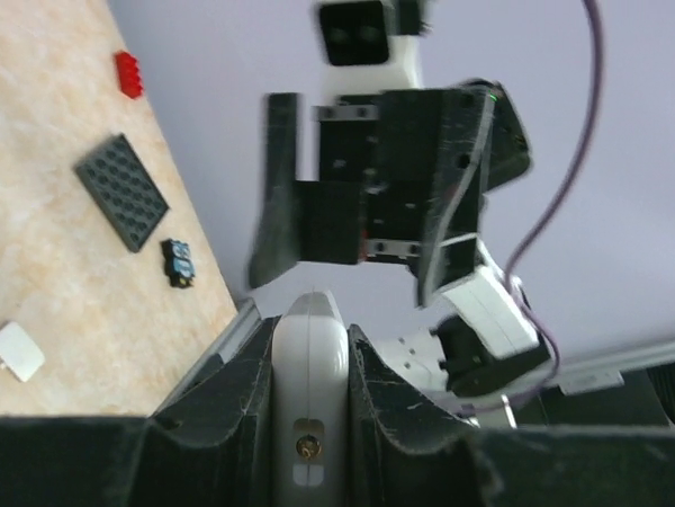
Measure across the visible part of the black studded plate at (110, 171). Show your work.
Real span ≈ 12.7 cm
Opposite edges: (96, 149), (151, 231)
Span in the image = √((151 − 96)² + (231 − 149)²) = 99 px
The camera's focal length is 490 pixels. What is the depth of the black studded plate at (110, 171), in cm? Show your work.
Depth = focal length × real span ÷ span in the image = 490 × 12.7 ÷ 99 = 62.9 cm
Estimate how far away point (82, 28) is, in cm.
68.5
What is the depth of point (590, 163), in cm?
76.9
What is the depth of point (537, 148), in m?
0.78
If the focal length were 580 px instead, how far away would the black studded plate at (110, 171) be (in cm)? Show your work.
Depth = focal length × real span ÷ span in the image = 580 × 12.7 ÷ 99 = 74.4 cm
